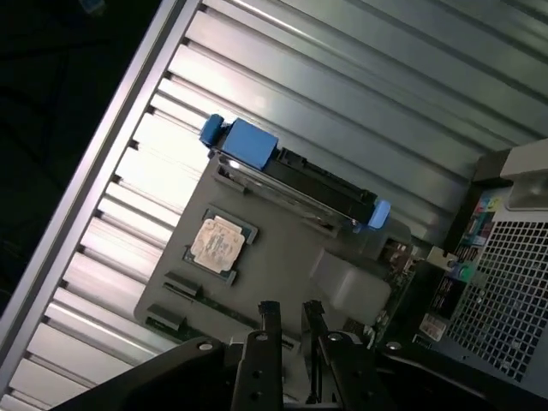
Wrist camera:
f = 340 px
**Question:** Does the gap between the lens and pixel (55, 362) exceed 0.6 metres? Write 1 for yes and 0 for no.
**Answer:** 0

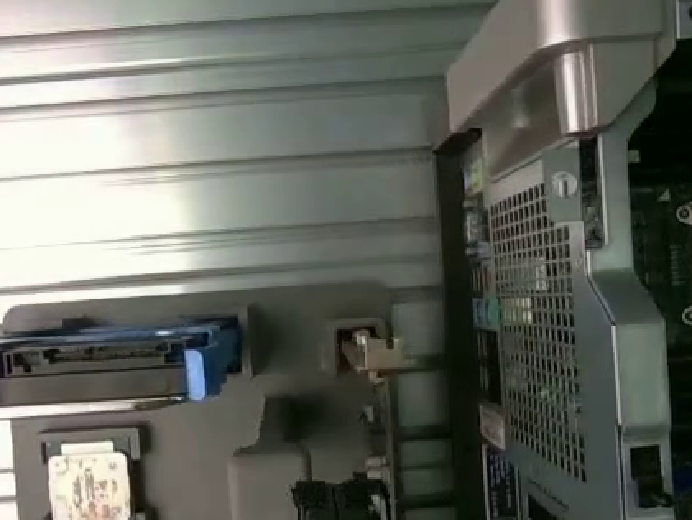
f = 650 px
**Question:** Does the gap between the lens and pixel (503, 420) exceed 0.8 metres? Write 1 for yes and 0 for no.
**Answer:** 0

